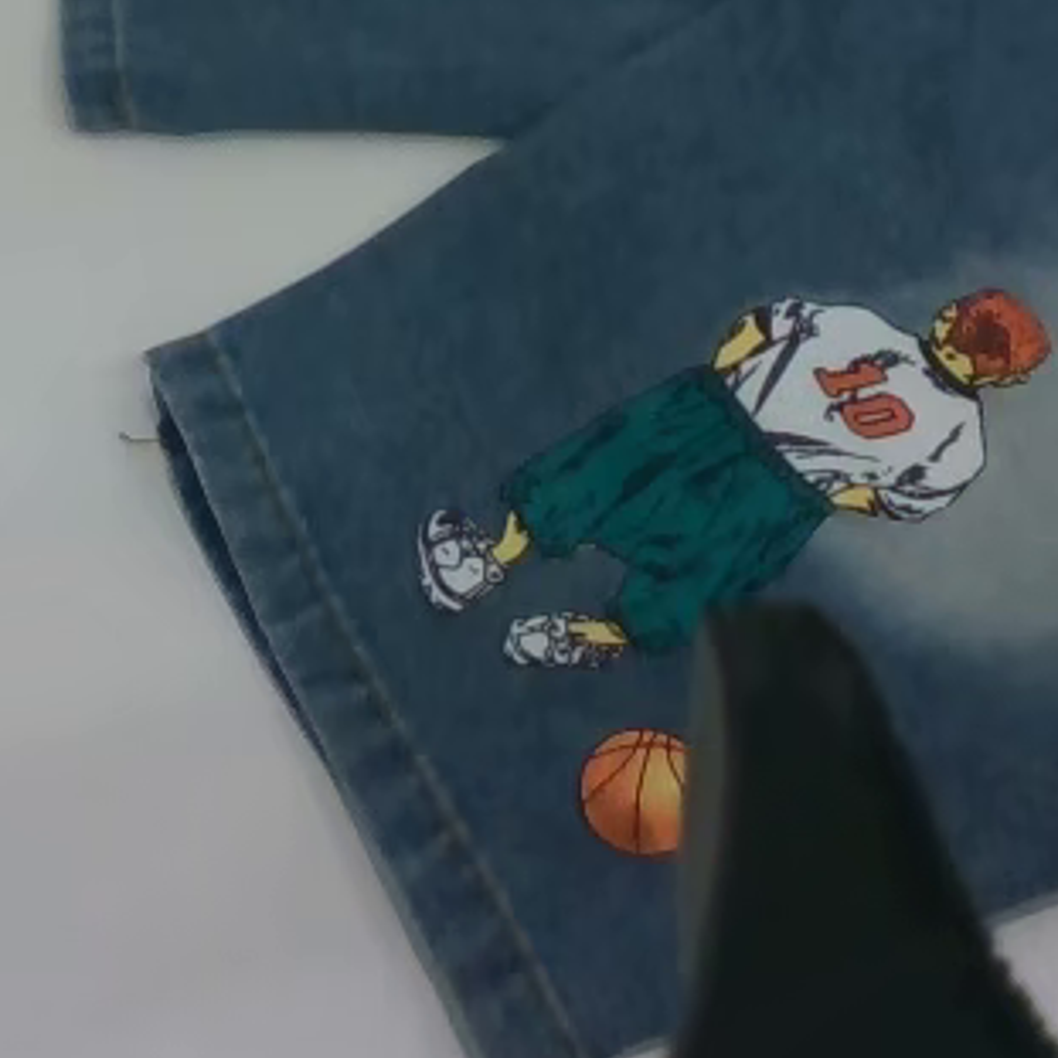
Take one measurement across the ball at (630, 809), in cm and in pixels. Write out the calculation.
Real size ≈ 2.8 cm
Endpoints: (627, 857), (636, 728)
Size in the image = sqrt((636 - 627)^2 + (857 - 728)^2) = 129 px
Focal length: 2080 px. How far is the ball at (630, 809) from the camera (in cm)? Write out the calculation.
Distance = focal length * real size / size in the image = 2080 * 2.8 / 129 = 45.1 cm
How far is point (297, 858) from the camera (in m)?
0.445
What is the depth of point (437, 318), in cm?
52.5
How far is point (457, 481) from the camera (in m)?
0.496
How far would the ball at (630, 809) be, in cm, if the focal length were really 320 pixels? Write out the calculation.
Distance = focal length * real size / size in the image = 320 * 2.8 / 129 = 6.9 cm
